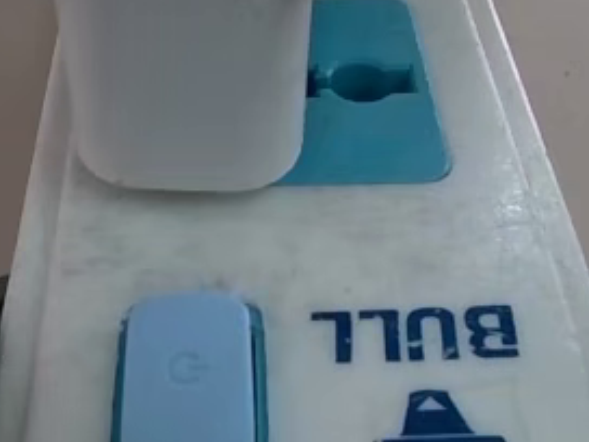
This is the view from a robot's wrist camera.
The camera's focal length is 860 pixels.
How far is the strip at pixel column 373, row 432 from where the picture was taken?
76 millimeters

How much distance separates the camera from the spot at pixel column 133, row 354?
75 millimeters

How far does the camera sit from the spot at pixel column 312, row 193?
95 millimeters

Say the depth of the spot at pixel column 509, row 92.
108 millimeters

